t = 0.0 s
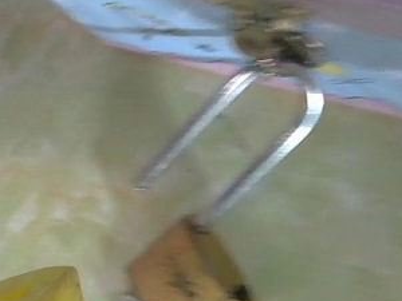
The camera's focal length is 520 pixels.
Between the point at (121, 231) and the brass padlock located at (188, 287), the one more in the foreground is the brass padlock located at (188, 287).
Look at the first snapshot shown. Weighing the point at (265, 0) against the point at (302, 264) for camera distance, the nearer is the point at (265, 0).
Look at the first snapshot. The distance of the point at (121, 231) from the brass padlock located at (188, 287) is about 0.038m.
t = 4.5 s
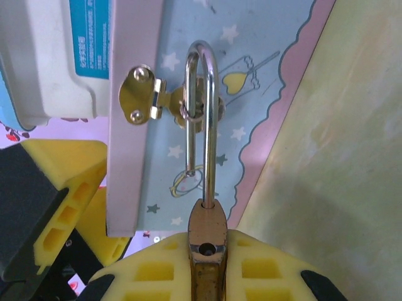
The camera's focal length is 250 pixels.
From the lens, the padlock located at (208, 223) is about 0.079m away.
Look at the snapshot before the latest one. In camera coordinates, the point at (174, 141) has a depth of 0.172m.
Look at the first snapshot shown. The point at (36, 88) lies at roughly 0.196m from the camera.
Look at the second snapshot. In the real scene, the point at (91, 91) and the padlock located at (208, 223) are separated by 0.200m, point to point.
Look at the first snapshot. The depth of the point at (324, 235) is 0.150m.
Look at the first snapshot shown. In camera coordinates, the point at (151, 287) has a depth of 0.149m.
